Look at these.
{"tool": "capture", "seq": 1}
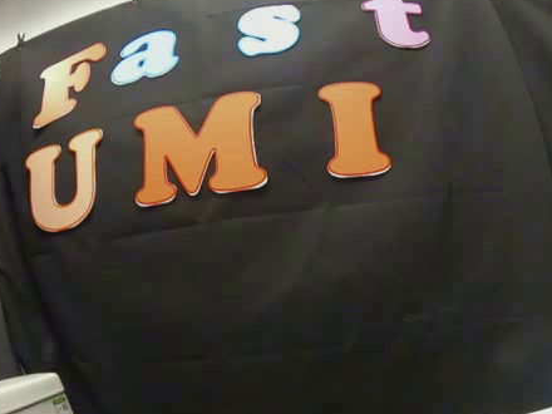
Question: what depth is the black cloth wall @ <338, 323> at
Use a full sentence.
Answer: The estimated depth of the black cloth wall @ <338, 323> from the camera is 1146 millimetres.

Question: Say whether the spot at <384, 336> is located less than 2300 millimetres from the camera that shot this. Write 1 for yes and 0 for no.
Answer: 1

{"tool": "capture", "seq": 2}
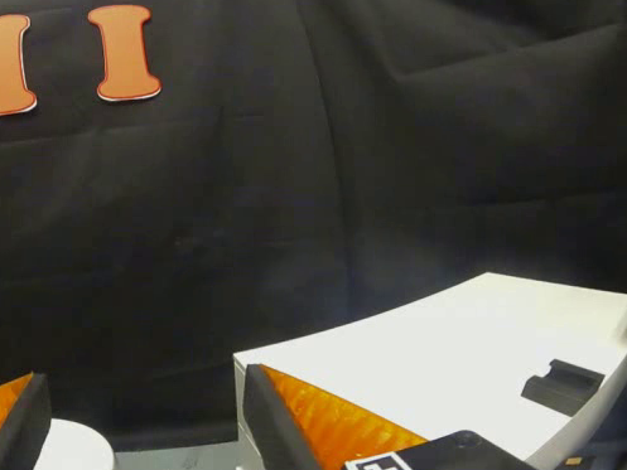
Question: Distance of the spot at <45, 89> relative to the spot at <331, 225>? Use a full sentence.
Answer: In the real scene, the spot at <331, 225> and the spot at <45, 89> are separated by 1034 millimetres, point to point.

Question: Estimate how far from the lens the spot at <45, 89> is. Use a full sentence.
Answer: Along the camera's viewing axis, the spot at <45, 89> is 887 millimetres out.

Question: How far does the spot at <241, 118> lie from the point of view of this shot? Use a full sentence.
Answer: The camera sees the spot at <241, 118> at a depth of 1191 millimetres.

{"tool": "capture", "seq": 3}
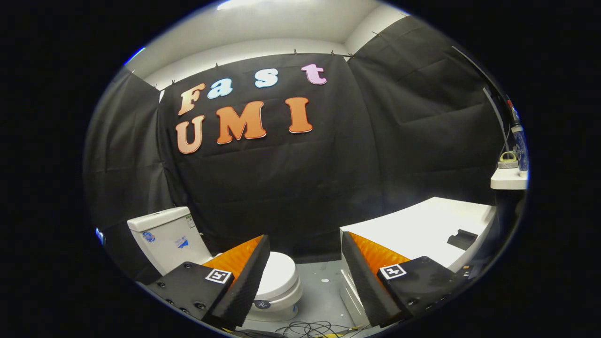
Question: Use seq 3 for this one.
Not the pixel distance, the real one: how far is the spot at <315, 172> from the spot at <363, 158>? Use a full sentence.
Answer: As the crow flies, the spot at <315, 172> to the spot at <363, 158> is 438 millimetres.

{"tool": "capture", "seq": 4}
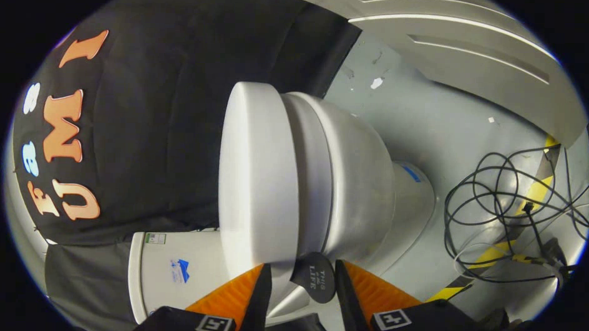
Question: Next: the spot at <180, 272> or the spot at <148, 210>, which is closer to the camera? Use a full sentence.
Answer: Between the spot at <180, 272> and the spot at <148, 210>, the one closer to the camera is the spot at <180, 272>.

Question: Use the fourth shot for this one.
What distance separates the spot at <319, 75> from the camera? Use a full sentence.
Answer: The z-distance from the camera to the spot at <319, 75> is 1194 millimetres.

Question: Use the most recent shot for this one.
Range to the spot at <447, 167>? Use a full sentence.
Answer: Along the camera's viewing axis, the spot at <447, 167> is 515 millimetres out.

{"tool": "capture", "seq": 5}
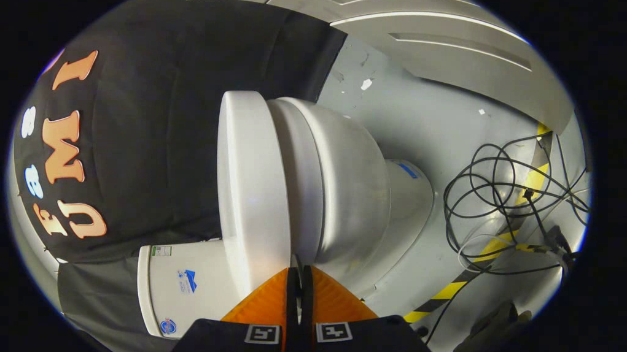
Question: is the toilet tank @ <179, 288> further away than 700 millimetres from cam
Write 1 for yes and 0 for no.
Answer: 0

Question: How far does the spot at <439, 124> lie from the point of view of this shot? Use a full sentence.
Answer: Looking through the camera, the spot at <439, 124> is about 582 millimetres away.

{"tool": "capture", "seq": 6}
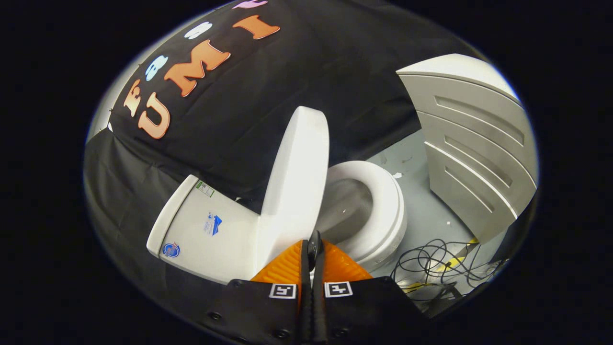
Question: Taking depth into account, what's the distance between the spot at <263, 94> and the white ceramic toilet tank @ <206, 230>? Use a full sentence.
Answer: The estimated distance from the white ceramic toilet tank @ <206, 230> to the spot at <263, 94> is 903 millimetres.

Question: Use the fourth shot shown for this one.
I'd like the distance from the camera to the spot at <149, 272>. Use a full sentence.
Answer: From where the picture was taken, the spot at <149, 272> is about 350 millimetres away.

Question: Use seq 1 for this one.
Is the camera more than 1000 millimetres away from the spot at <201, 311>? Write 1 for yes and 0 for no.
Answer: 1

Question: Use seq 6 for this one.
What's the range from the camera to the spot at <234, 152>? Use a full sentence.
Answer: The depth of the spot at <234, 152> is 1020 millimetres.

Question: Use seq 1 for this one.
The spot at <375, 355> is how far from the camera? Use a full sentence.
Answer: The spot at <375, 355> has a depth from the camera of 1116 millimetres.

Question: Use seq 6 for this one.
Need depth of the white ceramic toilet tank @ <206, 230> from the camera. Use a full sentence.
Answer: The white ceramic toilet tank @ <206, 230> appears at a camera distance of 377 millimetres.

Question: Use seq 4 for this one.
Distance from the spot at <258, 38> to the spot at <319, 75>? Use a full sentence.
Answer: The segment joining the spot at <319, 75> and the spot at <258, 38> has a length of 507 millimetres.

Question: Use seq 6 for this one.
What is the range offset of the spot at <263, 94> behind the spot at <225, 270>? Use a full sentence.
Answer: Relative to the camera, the spot at <263, 94> is deeper than the spot at <225, 270> by 492 millimetres.

